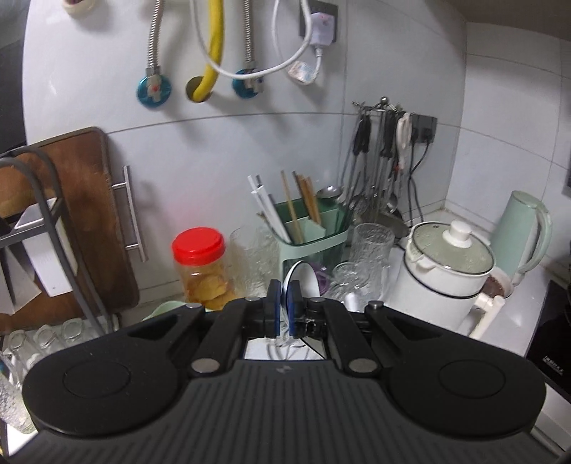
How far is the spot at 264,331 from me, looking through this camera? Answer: Around 0.103 m.
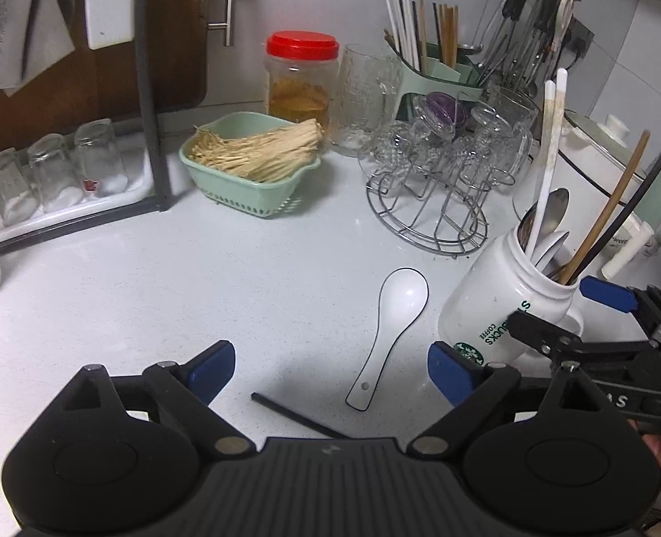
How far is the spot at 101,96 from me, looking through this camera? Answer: Around 0.287 m.
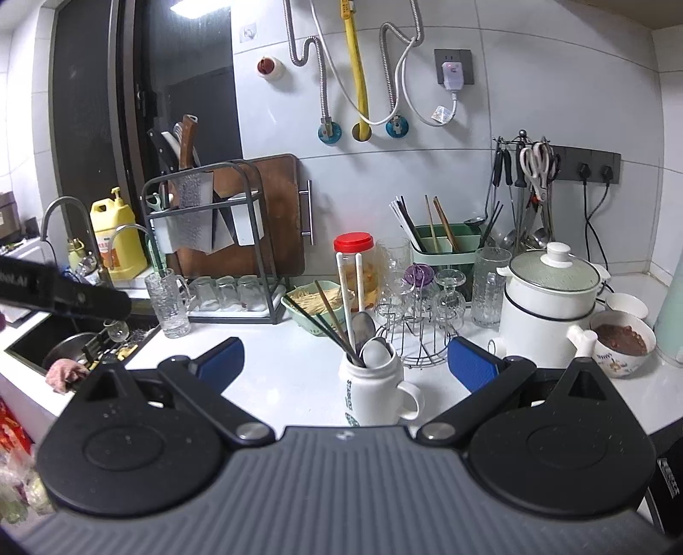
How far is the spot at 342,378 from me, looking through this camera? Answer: Around 0.391 m.
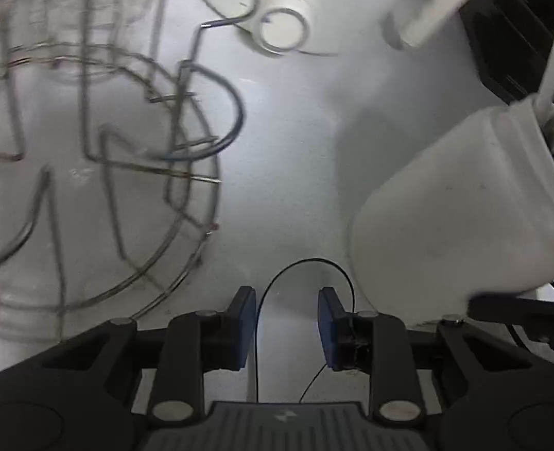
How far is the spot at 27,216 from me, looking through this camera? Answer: Around 0.146 m.
